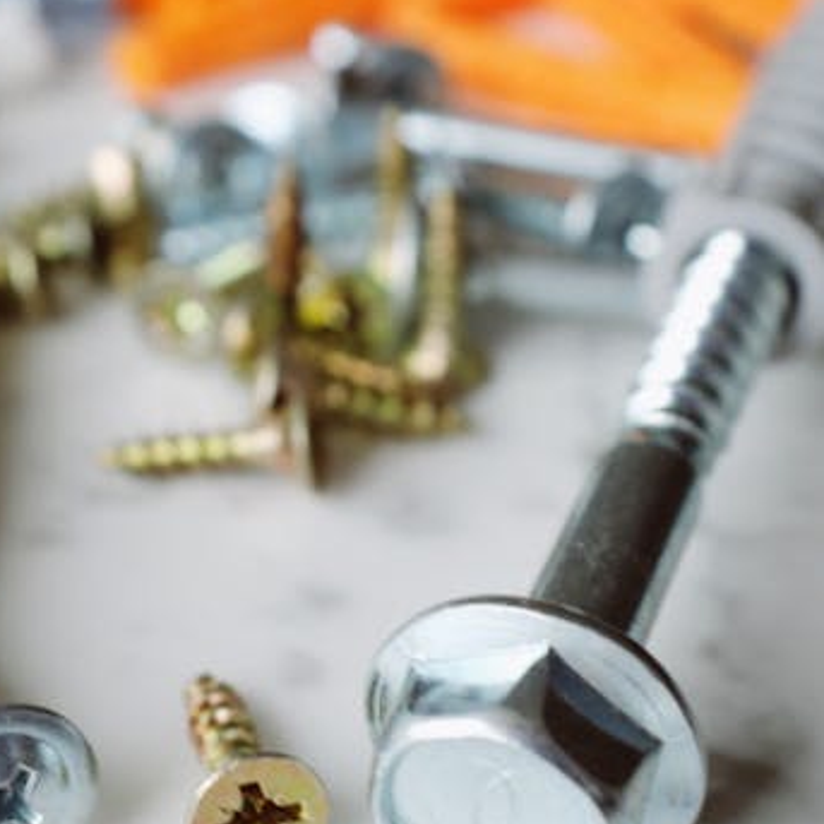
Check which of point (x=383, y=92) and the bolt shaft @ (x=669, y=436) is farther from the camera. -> Point (x=383, y=92).
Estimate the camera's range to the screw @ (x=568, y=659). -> 203 millimetres.
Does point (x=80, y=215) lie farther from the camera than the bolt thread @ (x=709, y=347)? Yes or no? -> Yes.
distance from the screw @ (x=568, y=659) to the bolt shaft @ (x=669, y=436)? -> 27 millimetres.
